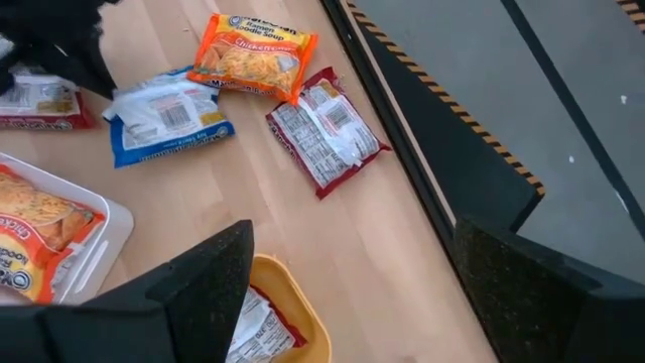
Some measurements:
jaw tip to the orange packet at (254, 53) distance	370 mm
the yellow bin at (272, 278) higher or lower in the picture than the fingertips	lower
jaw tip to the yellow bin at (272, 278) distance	278 mm
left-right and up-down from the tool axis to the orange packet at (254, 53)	left: 96 mm / up: 60 mm
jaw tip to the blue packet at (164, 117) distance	363 mm
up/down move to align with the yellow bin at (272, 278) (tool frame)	down: 174 mm
